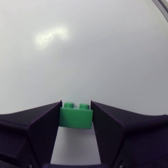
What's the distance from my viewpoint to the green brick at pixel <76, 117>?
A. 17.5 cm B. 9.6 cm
B
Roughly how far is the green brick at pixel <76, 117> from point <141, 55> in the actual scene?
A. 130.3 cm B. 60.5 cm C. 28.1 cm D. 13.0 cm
D
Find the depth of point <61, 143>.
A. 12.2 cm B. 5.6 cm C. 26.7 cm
A
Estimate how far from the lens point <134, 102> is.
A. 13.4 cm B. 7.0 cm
A
